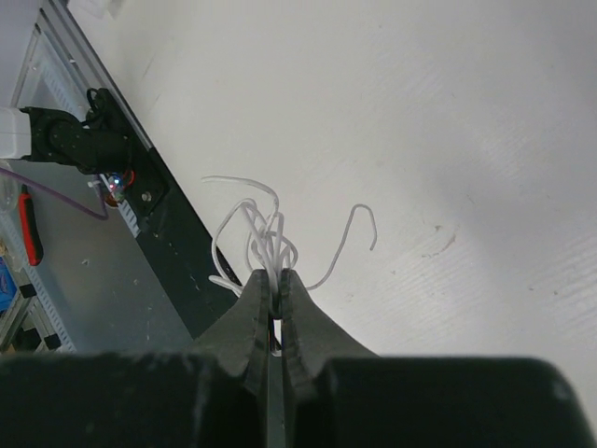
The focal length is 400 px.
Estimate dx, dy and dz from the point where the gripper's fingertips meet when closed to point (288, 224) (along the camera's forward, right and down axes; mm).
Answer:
(296, -3, -18)

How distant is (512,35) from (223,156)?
1.021 feet

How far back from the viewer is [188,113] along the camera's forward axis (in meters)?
0.501

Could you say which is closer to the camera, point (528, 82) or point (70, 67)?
point (528, 82)

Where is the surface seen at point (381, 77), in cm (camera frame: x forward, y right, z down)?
(36.7, 7.4, -13.2)

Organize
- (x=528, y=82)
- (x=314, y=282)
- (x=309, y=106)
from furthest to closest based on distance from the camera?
1. (x=314, y=282)
2. (x=309, y=106)
3. (x=528, y=82)

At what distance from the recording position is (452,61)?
1.096 ft

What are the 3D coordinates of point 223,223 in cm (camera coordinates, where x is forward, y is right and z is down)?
(48.6, -9.1, 0.0)

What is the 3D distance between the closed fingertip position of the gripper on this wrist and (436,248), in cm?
25.1

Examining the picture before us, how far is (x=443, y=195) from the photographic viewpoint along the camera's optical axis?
0.354 m

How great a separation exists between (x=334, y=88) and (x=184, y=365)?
1.279 feet

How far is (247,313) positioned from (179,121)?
46.1cm

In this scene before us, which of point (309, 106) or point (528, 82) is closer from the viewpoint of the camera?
point (528, 82)

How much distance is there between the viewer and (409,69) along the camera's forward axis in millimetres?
353

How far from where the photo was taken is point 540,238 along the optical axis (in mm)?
320

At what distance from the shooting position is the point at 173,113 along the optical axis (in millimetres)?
515

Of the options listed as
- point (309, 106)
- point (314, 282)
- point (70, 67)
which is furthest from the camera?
point (70, 67)

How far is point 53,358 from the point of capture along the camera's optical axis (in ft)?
0.107

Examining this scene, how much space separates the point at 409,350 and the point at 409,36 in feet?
0.937

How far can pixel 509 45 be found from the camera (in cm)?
31.2

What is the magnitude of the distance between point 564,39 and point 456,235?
0.162 meters

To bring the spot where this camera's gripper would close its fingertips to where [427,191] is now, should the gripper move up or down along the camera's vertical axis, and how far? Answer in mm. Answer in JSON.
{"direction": "up", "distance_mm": 47}

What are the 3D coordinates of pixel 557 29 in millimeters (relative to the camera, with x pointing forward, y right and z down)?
(295, 185, -139)

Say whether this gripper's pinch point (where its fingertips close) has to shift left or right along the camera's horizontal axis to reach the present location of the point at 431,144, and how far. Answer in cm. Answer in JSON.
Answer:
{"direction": "right", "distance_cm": 12.2}

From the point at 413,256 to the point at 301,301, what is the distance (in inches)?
11.34

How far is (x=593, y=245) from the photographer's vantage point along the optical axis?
0.303 m

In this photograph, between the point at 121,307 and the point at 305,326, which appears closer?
the point at 305,326
